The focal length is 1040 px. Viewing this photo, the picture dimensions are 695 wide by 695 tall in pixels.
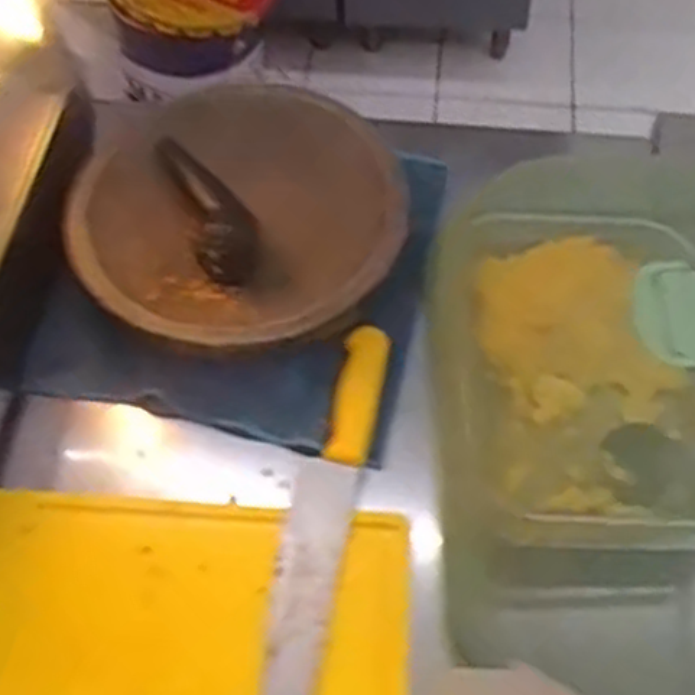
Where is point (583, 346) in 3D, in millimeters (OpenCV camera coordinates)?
(207, -1, 919)

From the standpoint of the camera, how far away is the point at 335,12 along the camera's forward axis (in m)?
2.13

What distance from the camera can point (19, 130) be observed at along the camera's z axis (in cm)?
90.2

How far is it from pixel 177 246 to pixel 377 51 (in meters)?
1.49

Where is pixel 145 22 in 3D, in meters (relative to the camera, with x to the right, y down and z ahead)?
(-0.375, -0.603, 1.902)

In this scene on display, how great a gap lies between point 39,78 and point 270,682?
529 millimetres

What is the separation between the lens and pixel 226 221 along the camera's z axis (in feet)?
2.94

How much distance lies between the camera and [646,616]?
76.5 centimetres

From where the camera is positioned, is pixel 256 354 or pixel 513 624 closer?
pixel 513 624

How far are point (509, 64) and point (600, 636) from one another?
5.845 ft

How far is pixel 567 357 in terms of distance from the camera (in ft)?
3.01

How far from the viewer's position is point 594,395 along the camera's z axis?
87.5 centimetres

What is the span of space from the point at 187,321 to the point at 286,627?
284 mm

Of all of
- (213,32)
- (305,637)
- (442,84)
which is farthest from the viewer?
(442,84)

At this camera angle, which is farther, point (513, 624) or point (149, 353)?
point (149, 353)

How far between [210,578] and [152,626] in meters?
0.05

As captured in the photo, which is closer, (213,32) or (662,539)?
(662,539)

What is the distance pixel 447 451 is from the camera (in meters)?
0.81

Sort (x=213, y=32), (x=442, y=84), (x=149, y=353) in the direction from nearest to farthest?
1. (x=149, y=353)
2. (x=213, y=32)
3. (x=442, y=84)

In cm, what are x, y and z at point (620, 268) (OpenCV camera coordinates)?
(23.7, -6.9, 90.5)

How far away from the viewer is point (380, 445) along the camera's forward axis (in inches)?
33.61

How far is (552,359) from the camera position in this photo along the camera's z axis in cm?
91.6

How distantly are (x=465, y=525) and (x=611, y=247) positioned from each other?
0.930 feet
